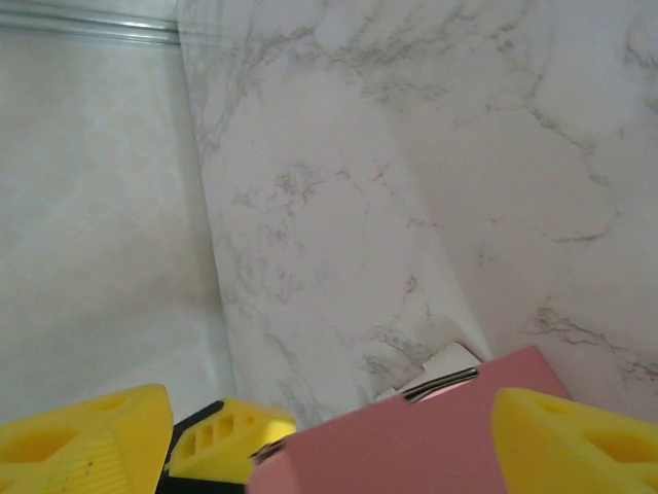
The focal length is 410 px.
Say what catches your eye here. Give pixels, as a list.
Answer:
- box [411,443]

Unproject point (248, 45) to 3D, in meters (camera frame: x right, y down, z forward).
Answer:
(-0.081, -0.207, 0.406)

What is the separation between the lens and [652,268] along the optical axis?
0.449 ft

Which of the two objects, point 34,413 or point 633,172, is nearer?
point 633,172

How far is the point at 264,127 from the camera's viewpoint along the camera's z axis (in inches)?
15.81

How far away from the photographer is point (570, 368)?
6.57 inches

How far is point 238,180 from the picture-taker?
0.494 meters

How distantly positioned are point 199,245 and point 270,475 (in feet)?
2.046

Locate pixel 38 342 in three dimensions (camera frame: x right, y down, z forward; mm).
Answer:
(-416, 132, 575)

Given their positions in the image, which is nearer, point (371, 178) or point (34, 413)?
point (371, 178)

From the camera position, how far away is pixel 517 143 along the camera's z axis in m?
0.172

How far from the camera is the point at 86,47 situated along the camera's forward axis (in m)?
0.625

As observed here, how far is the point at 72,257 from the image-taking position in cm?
60.2

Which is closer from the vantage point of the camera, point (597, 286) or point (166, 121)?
point (597, 286)

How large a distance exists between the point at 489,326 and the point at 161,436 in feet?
0.526

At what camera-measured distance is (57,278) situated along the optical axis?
1.938 ft

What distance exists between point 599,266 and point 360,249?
0.520 feet

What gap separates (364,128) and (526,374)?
6.78 inches
